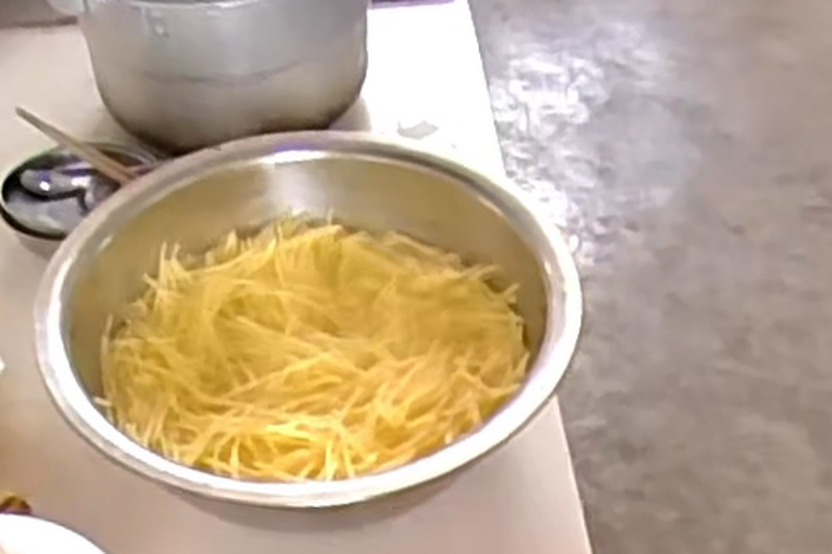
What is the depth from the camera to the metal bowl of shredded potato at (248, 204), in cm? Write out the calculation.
Edge pixels: (34, 315), (584, 315)
Actual size across the view ≈ 38.5 cm
Size in the image = 584 − 34 = 550 px
Focal length ≈ 1140 px
Depth = focal length × actual size / size in the image = 1140 × 38.5 / 550 = 79.8 cm
